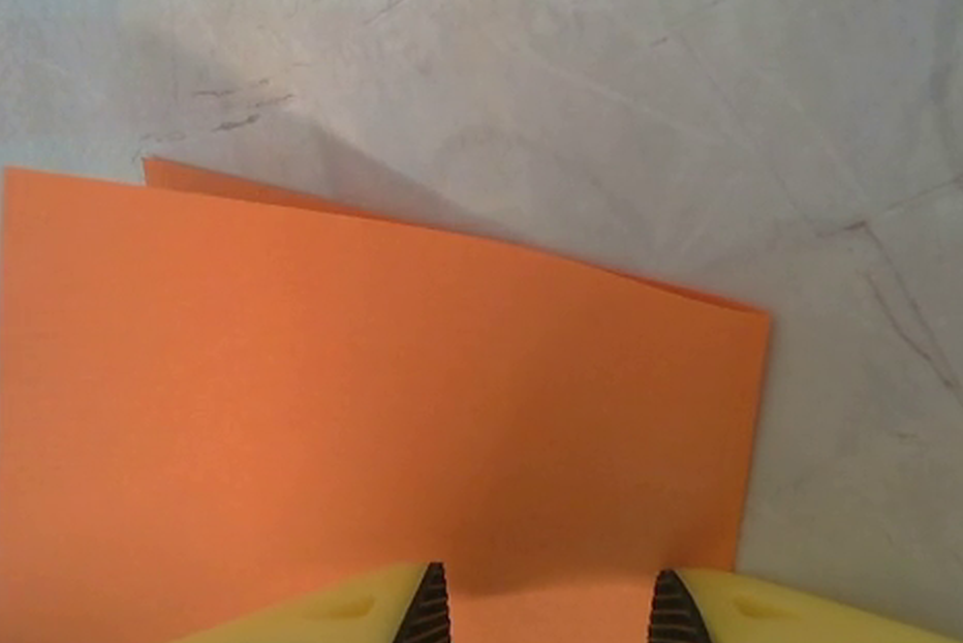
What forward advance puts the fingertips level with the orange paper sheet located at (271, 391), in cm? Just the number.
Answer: 2
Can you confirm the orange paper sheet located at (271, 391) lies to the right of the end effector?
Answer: Nope.
